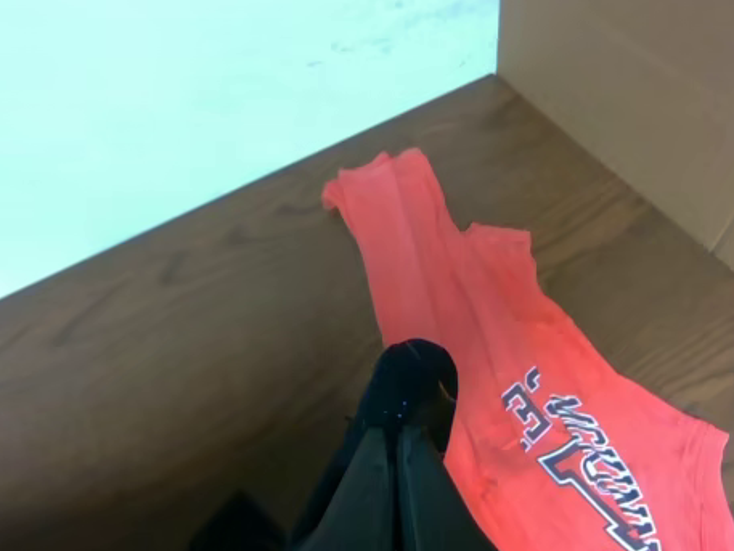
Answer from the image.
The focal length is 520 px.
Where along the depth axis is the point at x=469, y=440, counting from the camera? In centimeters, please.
47.9 cm
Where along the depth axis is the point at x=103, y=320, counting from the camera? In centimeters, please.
62.3 cm
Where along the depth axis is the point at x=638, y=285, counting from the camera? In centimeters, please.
54.5 cm
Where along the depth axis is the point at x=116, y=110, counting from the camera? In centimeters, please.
55.8 cm
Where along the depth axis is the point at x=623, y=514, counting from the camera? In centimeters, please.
42.3 cm
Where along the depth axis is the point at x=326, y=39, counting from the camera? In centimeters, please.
60.4 cm
